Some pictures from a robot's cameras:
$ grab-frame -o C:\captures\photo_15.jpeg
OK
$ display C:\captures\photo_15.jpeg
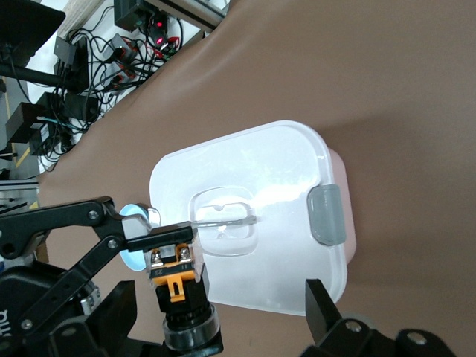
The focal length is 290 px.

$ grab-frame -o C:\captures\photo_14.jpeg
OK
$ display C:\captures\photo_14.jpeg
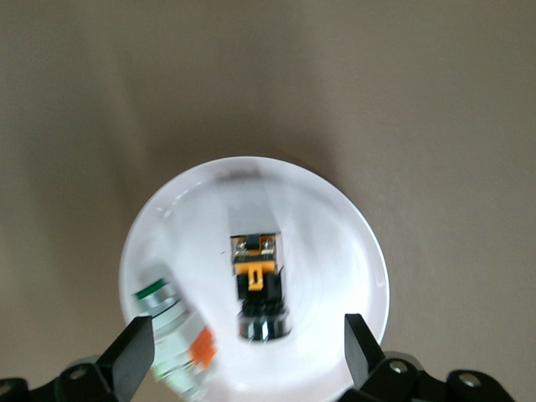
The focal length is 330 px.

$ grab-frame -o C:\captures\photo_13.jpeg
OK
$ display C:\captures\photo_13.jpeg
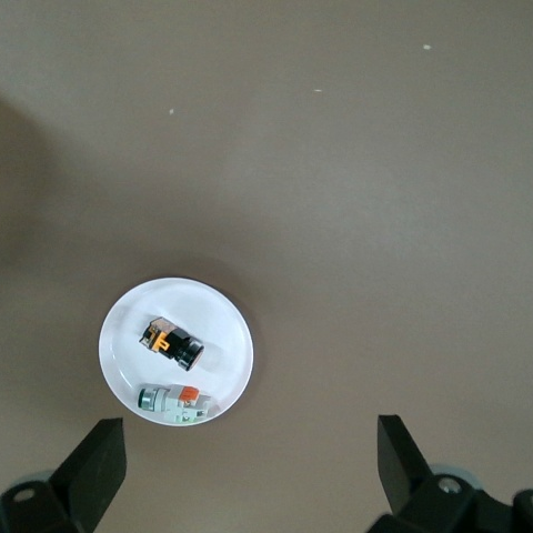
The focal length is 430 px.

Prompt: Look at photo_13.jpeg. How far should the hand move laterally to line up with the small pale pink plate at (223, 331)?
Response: 5cm to the left

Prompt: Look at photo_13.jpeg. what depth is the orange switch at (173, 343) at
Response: roughly 49cm

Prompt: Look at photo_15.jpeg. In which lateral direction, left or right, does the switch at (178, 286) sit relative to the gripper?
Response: left

